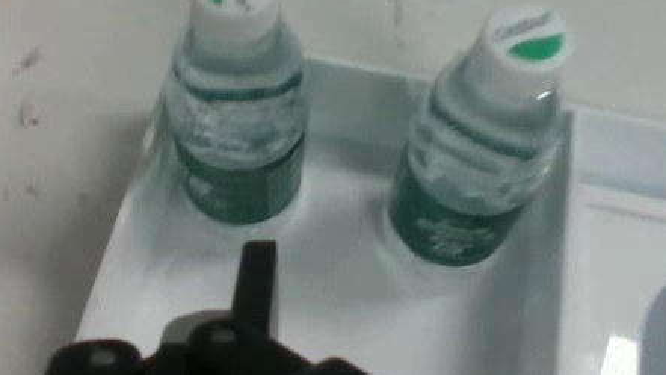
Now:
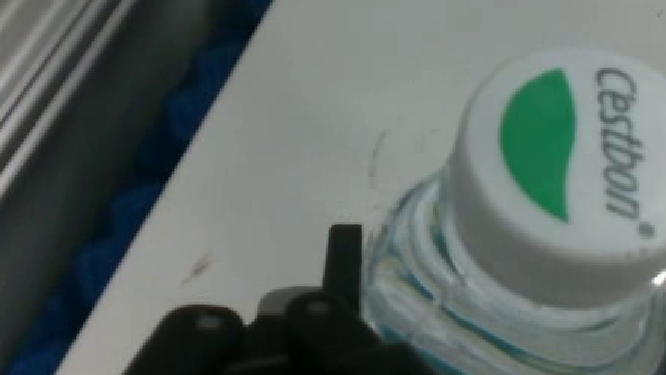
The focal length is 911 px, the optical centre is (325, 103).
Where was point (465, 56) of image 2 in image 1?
out of view
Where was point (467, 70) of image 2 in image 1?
out of view
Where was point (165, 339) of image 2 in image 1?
on the gripper
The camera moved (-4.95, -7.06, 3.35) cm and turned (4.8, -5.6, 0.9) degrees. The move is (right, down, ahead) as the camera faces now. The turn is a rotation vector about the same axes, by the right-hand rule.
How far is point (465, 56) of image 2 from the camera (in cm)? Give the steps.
In image 1: out of view, so can't triangulate
Estimated depth: about 53.8 cm
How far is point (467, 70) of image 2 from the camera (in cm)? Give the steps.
In image 1: out of view, so can't triangulate
Estimated depth: about 53.3 cm
